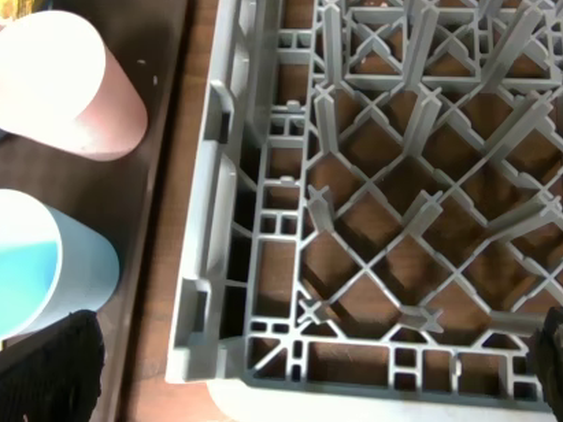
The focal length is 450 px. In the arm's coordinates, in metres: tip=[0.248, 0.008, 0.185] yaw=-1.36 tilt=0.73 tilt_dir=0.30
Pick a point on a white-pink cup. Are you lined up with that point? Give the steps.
White-pink cup: at (56, 92)
Where the gripper would land if lowered straight down: (338, 331)
Gap right in the picture ≈ -0.170 m
Gap up in the picture ≈ 0.139 m
Picture right, in the arm's axes = (cos(yaw), sin(yaw)) = (cos(-1.36), sin(-1.36)) = (0.209, -0.978)
Picture up, in the arm's axes = (-sin(yaw), cos(yaw)) = (0.978, 0.209)
Move = gap right × picture right + gap up × picture up = -0.170 × (0.209, -0.978) + 0.139 × (0.978, 0.209) = (0.100, 0.195) m
Goal = tip + move = (0.248, 0.008) + (0.100, 0.195) = (0.348, 0.203) m
Length of the move = √(0.100² + 0.195²) = 0.219 m
Lined up (within 0.02 m)? 0.219 ≥ 0.02, so no
